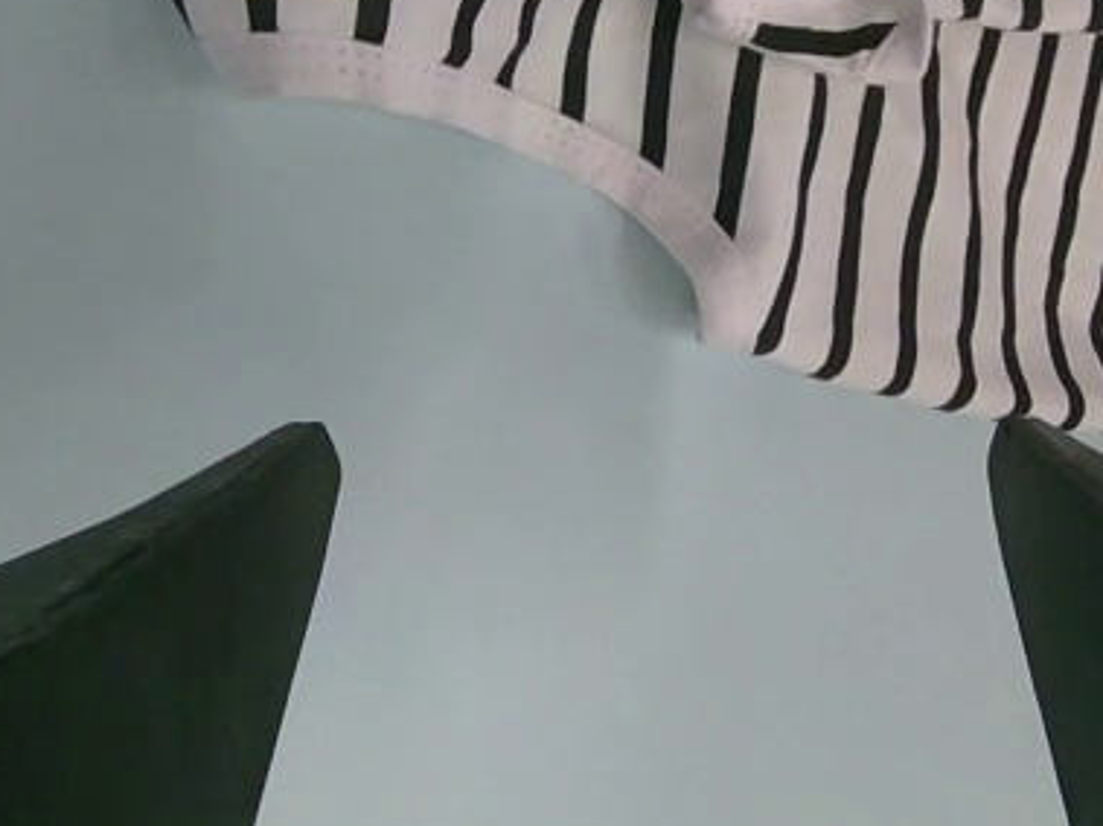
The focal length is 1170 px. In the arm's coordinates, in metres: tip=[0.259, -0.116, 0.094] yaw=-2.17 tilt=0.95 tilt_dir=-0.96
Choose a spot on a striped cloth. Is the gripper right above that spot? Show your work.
Striped cloth: at (1057, 7)
Spot straight below the gripper: (460, 382)
Gap right in the picture ~ 0.134 m
Gap up in the picture ~ 0.082 m
Picture right, in the arm's axes = (cos(yaw), sin(yaw)) = (cos(-2.17), sin(-2.17)) = (-0.564, -0.826)
Picture up, in the arm's axes = (-sin(yaw), cos(yaw)) = (0.826, -0.564)
Move = gap right * picture right + gap up * picture up = 0.134 * (-0.564, -0.826) + 0.082 * (0.826, -0.564) = (-0.008, -0.157) m
Target = tip + move = (0.259, -0.116) + (-0.008, -0.157) = (0.251, -0.273) m
Distance to move = sqrt((-0.008)**2 + (-0.157)**2) = 0.157 m
Lined up (within 0.02 m)? 0.157 >= 0.02, so no
